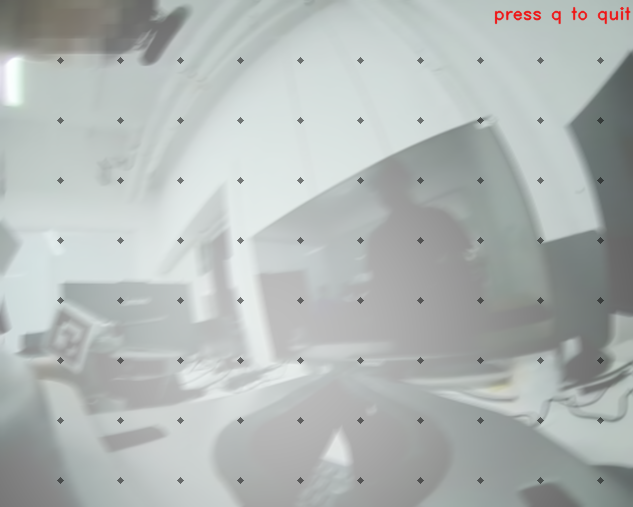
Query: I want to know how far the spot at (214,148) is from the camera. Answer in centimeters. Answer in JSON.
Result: {"result_cm": 130.2}
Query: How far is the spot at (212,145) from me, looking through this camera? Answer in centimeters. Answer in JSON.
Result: {"result_cm": 133.7}
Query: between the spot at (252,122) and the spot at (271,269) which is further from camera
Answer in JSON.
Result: {"result": "spot at (252,122)"}
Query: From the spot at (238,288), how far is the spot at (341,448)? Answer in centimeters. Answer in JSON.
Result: {"result_cm": 85.1}
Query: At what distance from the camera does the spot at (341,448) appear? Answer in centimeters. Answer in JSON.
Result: {"result_cm": 22.9}
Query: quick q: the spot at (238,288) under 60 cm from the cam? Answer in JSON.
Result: {"result": false}
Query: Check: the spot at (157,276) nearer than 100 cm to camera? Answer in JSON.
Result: {"result": false}
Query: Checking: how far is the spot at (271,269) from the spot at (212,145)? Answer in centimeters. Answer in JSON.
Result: {"result_cm": 136.5}
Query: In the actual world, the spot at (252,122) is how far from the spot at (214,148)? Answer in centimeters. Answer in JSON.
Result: {"result_cm": 44.5}
